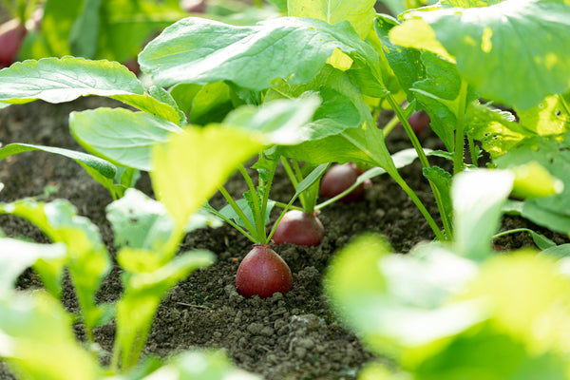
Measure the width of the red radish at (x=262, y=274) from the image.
roughly 0.029 m
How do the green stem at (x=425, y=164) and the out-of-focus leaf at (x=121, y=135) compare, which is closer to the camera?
the out-of-focus leaf
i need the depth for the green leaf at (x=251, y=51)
roughly 0.422 m
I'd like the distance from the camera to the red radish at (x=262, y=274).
roughly 0.471 m
